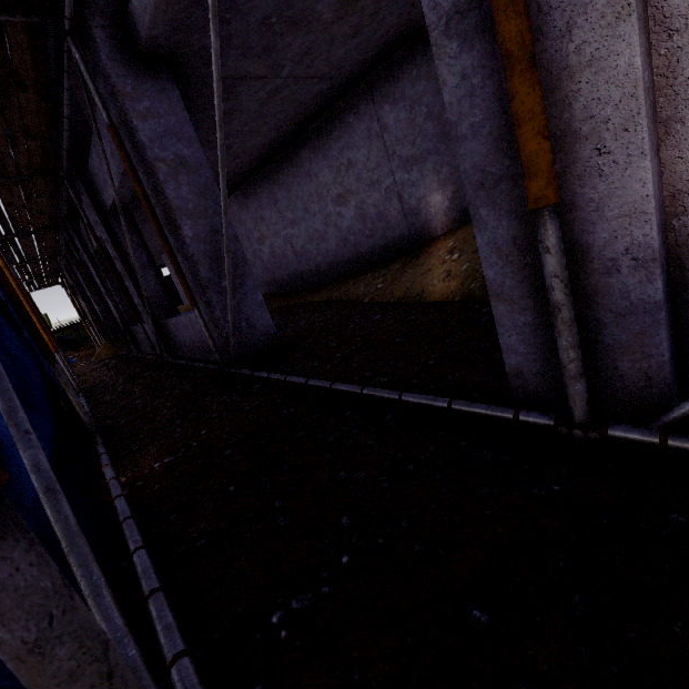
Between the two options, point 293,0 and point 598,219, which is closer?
point 598,219

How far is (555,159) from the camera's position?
4.13 feet

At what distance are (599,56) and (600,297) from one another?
77 centimetres

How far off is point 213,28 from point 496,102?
69.8 inches

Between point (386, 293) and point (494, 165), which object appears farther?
point (386, 293)

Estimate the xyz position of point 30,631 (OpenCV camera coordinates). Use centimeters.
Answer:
(-32, 30, 36)

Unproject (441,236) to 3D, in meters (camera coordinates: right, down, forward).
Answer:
(1.67, -1.87, 6.20)

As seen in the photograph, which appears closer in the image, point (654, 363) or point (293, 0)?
point (654, 363)

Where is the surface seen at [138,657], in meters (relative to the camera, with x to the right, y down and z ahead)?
(-0.49, 0.74, 0.83)

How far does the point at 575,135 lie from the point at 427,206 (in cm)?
548

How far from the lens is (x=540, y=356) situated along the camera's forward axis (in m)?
1.61

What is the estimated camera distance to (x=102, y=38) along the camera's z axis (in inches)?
139

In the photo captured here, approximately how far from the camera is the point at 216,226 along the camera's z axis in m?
4.24

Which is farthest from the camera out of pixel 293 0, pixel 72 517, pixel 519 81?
pixel 293 0

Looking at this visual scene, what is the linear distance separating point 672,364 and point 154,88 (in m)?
5.00

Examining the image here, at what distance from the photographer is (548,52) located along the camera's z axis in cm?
115

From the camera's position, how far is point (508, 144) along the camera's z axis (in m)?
1.34

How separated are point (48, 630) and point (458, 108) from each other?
1.79 metres

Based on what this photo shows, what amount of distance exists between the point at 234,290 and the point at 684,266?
405 centimetres

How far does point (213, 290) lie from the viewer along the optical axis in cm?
422

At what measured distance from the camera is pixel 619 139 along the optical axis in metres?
1.12

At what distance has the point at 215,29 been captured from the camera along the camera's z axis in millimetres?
2055

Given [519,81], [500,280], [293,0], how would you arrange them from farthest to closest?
[293,0] → [500,280] → [519,81]
